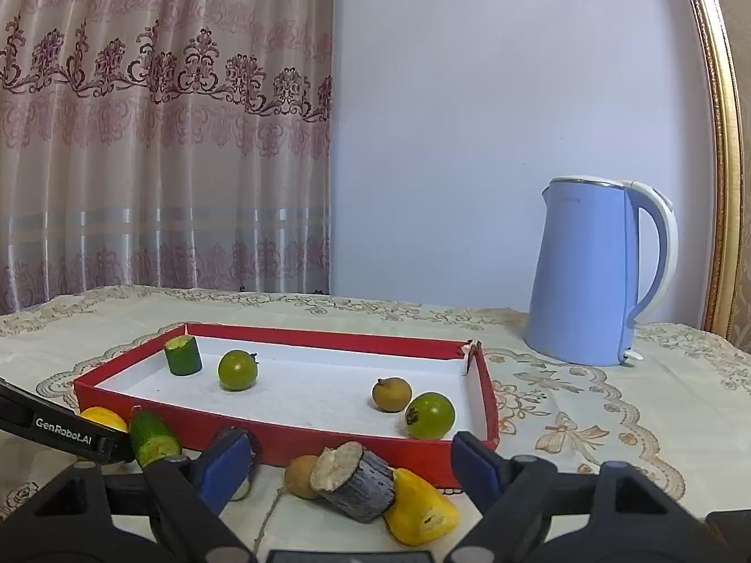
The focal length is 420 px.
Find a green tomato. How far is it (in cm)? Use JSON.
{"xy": [429, 414], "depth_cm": 27.8}
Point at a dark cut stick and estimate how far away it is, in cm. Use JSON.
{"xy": [349, 475], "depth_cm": 19.8}
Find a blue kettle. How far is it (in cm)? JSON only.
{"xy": [585, 305], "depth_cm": 44.9}
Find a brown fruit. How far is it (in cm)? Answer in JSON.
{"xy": [299, 470], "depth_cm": 22.6}
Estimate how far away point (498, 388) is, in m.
0.389
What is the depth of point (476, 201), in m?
1.143
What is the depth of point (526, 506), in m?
0.070
